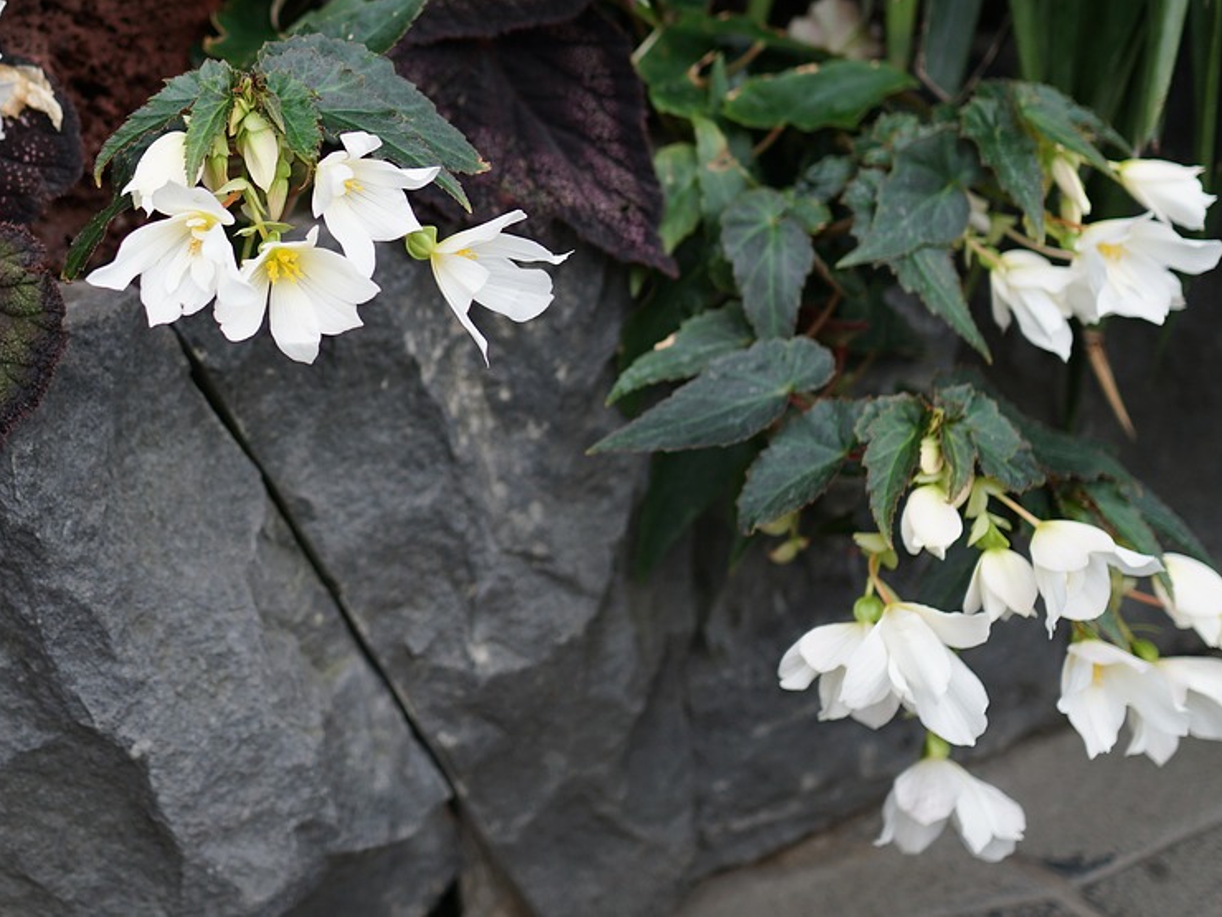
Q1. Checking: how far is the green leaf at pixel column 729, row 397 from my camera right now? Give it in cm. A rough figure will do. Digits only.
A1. 77

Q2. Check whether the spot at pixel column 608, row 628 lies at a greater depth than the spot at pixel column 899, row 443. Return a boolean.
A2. True

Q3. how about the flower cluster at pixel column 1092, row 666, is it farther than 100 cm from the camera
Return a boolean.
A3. False

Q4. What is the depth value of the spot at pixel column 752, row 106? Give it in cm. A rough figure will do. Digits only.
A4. 87

